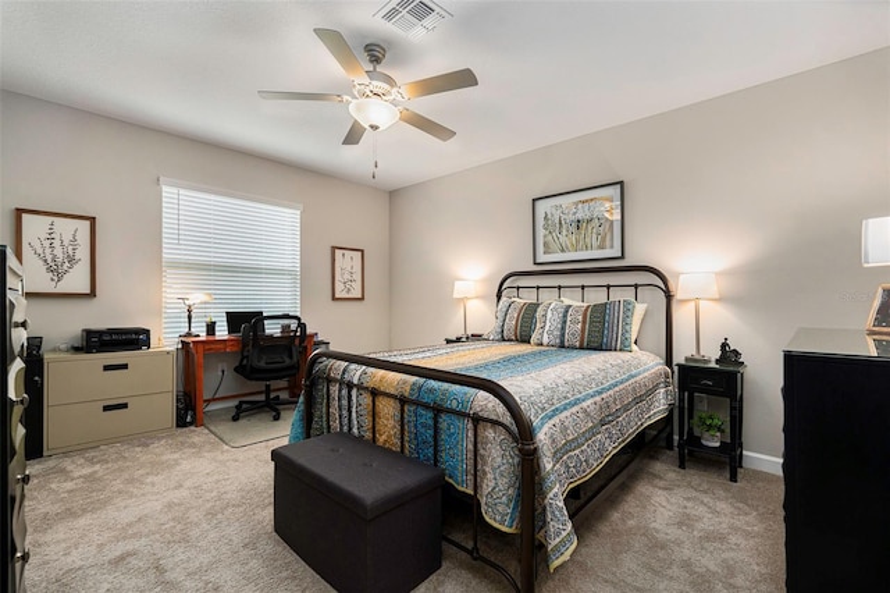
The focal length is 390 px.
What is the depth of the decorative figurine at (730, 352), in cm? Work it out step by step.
Edge pixels: (727, 337), (727, 366)
True size ≈ 20.2 cm
Apparent size = 366 - 337 = 29 px
Distance = focal length · true size / apparent size = 390 · 20.2 / 29 = 271.7 cm
